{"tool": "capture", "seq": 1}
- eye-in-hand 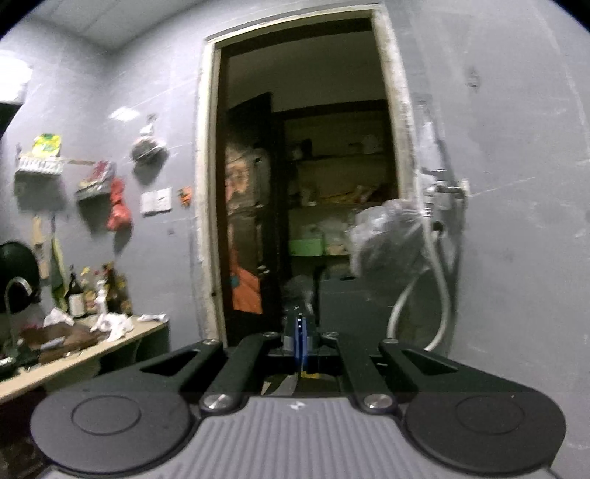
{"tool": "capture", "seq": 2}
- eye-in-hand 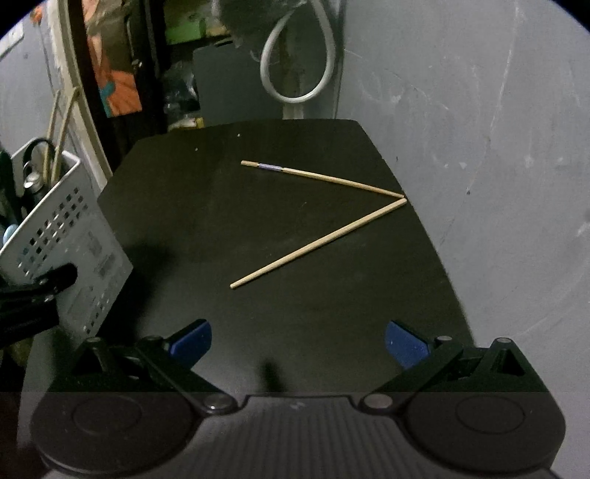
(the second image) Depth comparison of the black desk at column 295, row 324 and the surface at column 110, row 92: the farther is the surface at column 110, row 92.
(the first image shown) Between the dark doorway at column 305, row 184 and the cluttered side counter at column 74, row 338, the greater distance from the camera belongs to the dark doorway.
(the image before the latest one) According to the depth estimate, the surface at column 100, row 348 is 74.5 centimeters from the camera.
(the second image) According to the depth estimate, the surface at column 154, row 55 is 118.3 centimeters from the camera.
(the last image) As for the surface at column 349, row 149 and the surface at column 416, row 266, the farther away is the surface at column 349, row 149.
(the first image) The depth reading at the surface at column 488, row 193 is 44.6 centimeters.
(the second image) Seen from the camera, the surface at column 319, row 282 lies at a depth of 26.6 centimeters.
